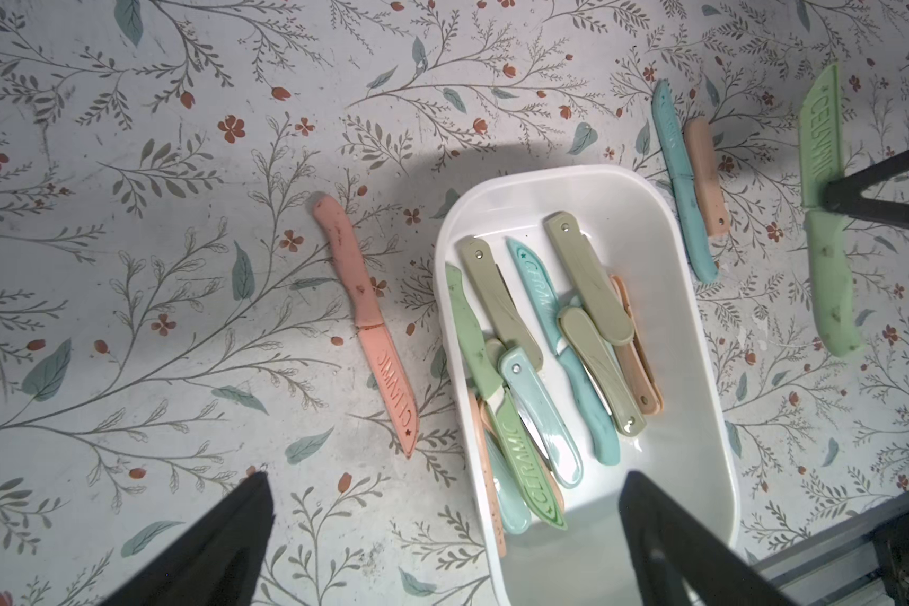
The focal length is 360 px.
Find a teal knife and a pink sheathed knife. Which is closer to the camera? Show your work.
Teal knife: at (665, 119), depth: about 31.2 cm
Pink sheathed knife: at (347, 257), depth: about 23.5 cm
Comparison: 23.5 < 31.2
Closer to the camera: pink sheathed knife
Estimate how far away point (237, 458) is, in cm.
21.7
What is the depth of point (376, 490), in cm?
23.3
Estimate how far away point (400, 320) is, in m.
0.249
